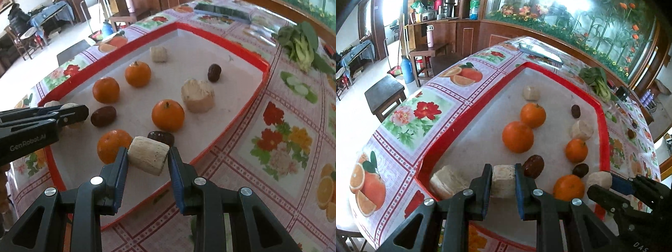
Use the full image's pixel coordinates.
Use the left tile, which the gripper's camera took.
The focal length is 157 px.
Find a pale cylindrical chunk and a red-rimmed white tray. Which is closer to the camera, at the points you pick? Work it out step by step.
Pale cylindrical chunk: pixel (148, 158), depth ~ 10.5 cm
Red-rimmed white tray: pixel (244, 51), depth ~ 18.8 cm
Compare the depths: 10.5 < 18.8
Closer to the camera: pale cylindrical chunk
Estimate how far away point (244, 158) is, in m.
0.13
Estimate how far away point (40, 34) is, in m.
2.46
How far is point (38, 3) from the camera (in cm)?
275.6
